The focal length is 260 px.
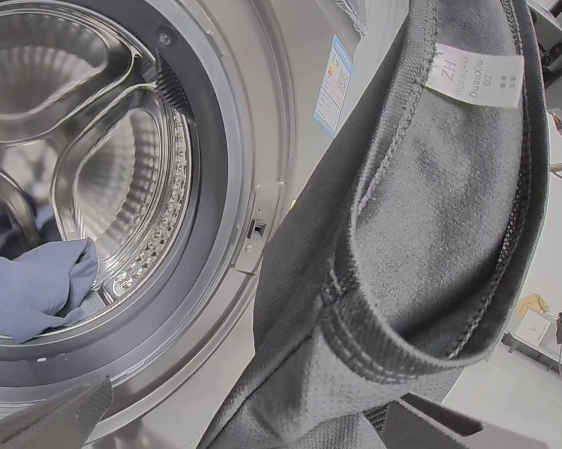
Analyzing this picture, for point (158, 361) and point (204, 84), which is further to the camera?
point (158, 361)

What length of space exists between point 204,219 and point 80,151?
0.269 m

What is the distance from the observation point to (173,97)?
0.671 ft

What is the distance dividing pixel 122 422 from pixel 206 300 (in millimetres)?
166

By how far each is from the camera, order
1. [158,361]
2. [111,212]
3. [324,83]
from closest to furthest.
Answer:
[158,361], [324,83], [111,212]

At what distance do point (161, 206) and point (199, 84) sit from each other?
1.121 feet

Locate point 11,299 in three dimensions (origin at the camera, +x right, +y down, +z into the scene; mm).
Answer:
(-258, 68, 155)

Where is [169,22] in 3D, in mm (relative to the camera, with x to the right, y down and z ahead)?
(-64, -132, 131)

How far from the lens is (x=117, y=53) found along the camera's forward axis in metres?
0.335

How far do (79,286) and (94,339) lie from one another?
0.437ft

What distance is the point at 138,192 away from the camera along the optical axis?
1.511 feet

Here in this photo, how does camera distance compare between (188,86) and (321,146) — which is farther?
(321,146)

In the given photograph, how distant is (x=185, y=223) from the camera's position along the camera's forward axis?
26.5 centimetres

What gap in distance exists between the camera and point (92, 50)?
296 mm

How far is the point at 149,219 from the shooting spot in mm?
468

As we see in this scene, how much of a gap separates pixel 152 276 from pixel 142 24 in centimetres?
24.1

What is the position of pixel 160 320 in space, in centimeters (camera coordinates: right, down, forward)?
(-11.2, 9.1, 21.2)

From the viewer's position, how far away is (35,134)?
0.826ft

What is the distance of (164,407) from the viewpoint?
24.9 centimetres

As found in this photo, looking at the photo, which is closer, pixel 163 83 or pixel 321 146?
pixel 163 83

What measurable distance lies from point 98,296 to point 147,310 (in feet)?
0.786

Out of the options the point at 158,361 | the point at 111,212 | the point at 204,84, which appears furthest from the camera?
the point at 111,212

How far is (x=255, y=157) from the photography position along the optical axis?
0.797 ft
